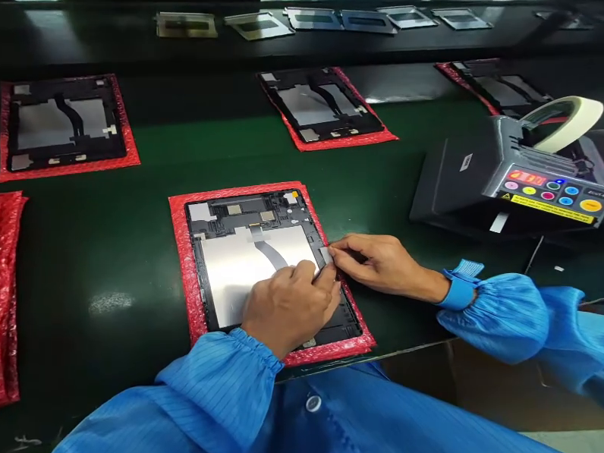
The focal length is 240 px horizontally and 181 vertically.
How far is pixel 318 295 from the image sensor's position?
0.748ft

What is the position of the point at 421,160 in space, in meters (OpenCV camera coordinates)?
(0.193, -0.146, 0.449)

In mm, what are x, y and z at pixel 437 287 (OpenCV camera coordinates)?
(129, 82, 272)

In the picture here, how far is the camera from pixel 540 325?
0.242 metres

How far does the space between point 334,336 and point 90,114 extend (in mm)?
562

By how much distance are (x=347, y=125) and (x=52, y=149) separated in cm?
48.9

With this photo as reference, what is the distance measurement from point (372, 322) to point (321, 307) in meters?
0.141

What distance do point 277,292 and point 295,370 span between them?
127mm

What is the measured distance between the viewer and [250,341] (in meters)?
0.208

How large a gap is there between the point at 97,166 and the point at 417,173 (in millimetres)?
505

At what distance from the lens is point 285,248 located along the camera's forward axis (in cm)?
30.5

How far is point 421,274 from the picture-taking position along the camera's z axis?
0.906 ft

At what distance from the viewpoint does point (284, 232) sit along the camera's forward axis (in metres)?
0.311

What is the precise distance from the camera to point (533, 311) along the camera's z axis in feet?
0.802

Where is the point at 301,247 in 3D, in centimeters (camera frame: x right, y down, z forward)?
(-0.4, 3.6, 31.2)

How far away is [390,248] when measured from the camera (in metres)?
0.265

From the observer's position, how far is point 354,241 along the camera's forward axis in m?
0.278

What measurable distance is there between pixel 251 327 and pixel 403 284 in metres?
0.162
